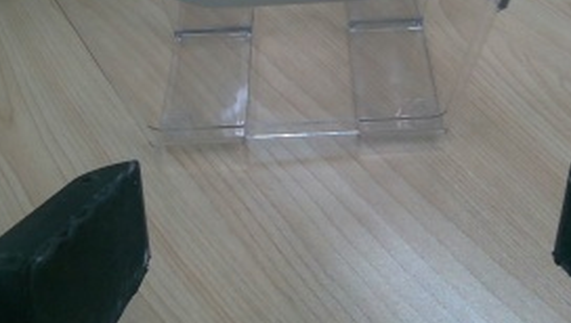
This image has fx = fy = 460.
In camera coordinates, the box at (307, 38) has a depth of 0.260 m.
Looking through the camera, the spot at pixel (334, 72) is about 0.246 m away.
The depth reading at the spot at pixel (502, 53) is 0.240 m.
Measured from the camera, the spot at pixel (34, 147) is 0.243 m away.
